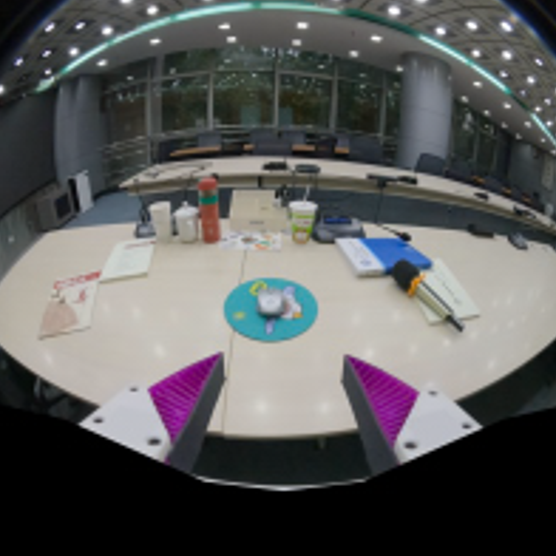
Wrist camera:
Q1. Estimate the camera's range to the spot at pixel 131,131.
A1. That's 12.8ft.

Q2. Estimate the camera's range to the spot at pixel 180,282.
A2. That's 2.2ft.

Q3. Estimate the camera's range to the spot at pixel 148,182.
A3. That's 5.9ft.

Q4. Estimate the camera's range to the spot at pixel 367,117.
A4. That's 15.0ft.

